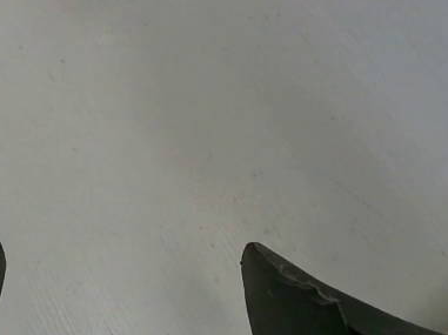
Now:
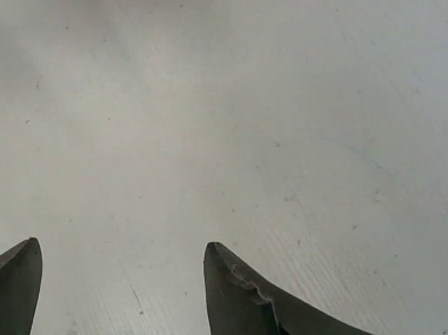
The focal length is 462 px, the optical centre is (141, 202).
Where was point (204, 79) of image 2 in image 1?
[173, 105]
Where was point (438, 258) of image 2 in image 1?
[414, 286]
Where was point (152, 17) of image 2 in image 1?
[114, 36]
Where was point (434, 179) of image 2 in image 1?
[408, 207]
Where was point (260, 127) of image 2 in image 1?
[235, 156]
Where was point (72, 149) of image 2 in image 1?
[35, 184]
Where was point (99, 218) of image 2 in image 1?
[70, 258]
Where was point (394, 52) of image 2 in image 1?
[364, 77]
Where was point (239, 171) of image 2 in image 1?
[215, 203]
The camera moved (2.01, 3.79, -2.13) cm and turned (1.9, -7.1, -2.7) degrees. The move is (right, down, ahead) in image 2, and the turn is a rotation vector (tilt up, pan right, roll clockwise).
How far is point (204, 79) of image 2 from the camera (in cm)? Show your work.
Same point in image 1: (173, 105)
Lens distortion: small
With the camera's turn undone = (173, 105) rotated by (-1.9, 7.1, 2.7) degrees = (235, 122)
Parallax in y = 122 − 79 = 43 px
Pixels from centre = 122 − 202 = -80 px
Depth = (focal length × move down − pixels from centre × move ahead) / parallax = (462 × 3.79 − (-80) × (-2.13)) / 43 = (1750.98 − 170.4) / 43 = 1580.58 / 43 = 36.8 cm
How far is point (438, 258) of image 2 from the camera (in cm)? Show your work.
Same point in image 1: (414, 286)
Lens distortion: small
With the camera's turn undone = (414, 286) rotated by (-1.9, 7.1, 2.7) degrees = (495, 326)
Parallax in y = 326 − 258 = 68 px
Pixels from centre = 326 − 202 = 124 px
Depth = (focal length × move down − pixels from centre × move ahead) / parallax = (462 × 3.79 − 124 × (-2.13)) / 68 = (1750.98 − (-264.12)) / 68 = 2015.1 / 68 = 29.6 cm
